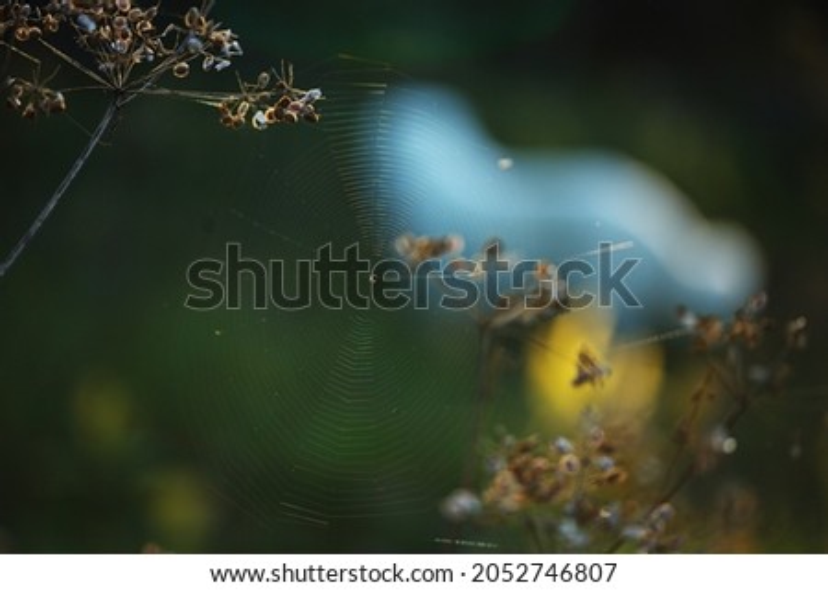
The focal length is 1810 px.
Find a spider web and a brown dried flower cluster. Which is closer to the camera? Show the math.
Spider web: at (330, 365), depth ≈ 83.3 cm
Brown dried flower cluster: at (630, 463), depth ≈ 75.2 cm
Compare the depths: 75.2 < 83.3
Answer: brown dried flower cluster
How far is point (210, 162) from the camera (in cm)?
86.6
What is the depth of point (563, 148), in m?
0.895
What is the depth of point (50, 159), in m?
0.861
